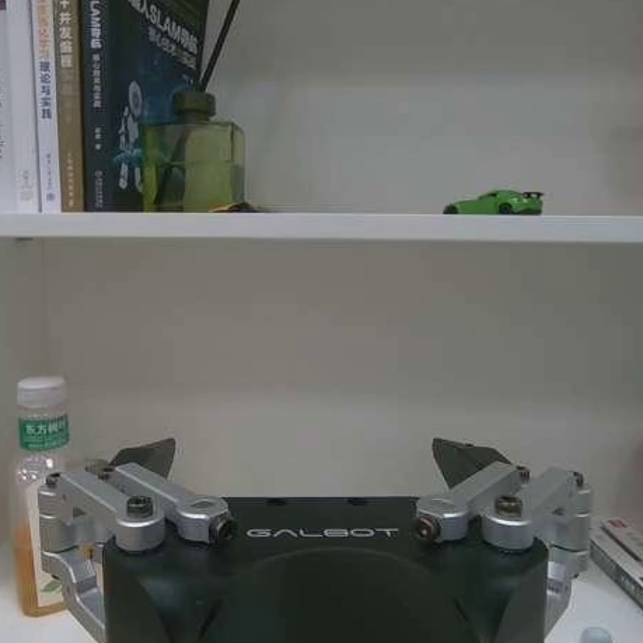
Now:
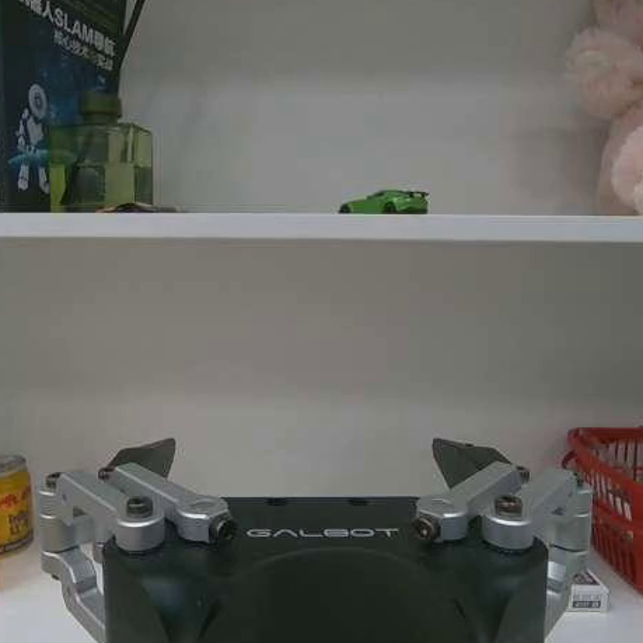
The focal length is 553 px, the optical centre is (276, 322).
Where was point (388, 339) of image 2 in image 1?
[470, 342]
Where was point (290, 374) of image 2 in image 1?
[369, 377]
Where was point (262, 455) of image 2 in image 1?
[338, 459]
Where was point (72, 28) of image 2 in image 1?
[163, 25]
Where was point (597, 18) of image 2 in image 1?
out of view
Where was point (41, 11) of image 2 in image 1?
[139, 8]
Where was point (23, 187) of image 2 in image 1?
[122, 186]
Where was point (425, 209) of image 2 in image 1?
[539, 210]
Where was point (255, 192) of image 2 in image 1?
[337, 192]
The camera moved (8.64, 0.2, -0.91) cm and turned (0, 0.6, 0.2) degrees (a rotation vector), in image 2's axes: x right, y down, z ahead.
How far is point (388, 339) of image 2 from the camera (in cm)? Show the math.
In image 1: (470, 342)
Lens distortion: small
Corrected for the turn = (470, 342) rotated by (0, -0.6, -0.2) degrees = (464, 341)
Parallax in x = 464 − 388 = 76 px
Pixels from centre = 464 − 276 = 188 px
Depth = (focal length × move right − pixels from centre × move ahead) / parallax = (553 × 8.64 − 188 × (-0.91)) / 76 = (4777.92 − (-171.08)) / 76 = 4949 / 76 = 65.1 cm
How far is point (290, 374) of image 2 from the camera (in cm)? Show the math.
In image 1: (369, 377)
Lens distortion: small
Corrected for the turn = (369, 377) rotated by (0, -0.6, -0.2) degrees = (363, 377)
Parallax in x = 363 − 290 = 73 px
Pixels from centre = 363 − 276 = 87 px
Depth = (focal length × move right − pixels from centre × move ahead) / parallax = (553 × 8.64 − 87 × (-0.91)) / 73 = (4777.92 − (-79.17)) / 73 = 4857.09 / 73 = 66.5 cm
